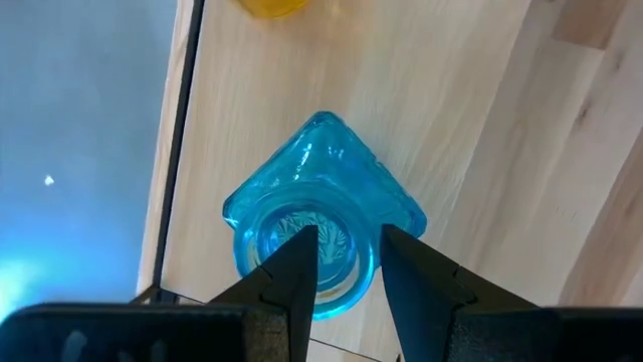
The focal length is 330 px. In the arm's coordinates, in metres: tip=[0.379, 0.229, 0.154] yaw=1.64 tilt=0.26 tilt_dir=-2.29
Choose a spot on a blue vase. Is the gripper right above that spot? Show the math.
Blue vase: at (319, 167)
Going straight down, the gripper lands at: (353, 240)
Offset right in the image: about -0.012 m
Offset up in the image: about 0.024 m
Image right, in the arm's axes = (cos(yaw), sin(yaw)) = (cos(1.64), sin(1.64)) = (-0.069, 0.998)
Image up, in the arm's axes = (-sin(yaw), cos(yaw)) = (-0.998, -0.069)
Move = offset right * image right + offset up * image up = -0.012 * (-0.069, 0.998) + 0.024 * (-0.998, -0.069) = (-0.023, -0.014) m
Goal = tip + move = (0.379, 0.229) + (-0.023, -0.014) = (0.356, 0.215) m
Length of the move = sqrt((-0.023)^2 + (-0.014)^2) = 0.027 m
Lined up (within 0.02 m)? 0.027 >= 0.02, so no
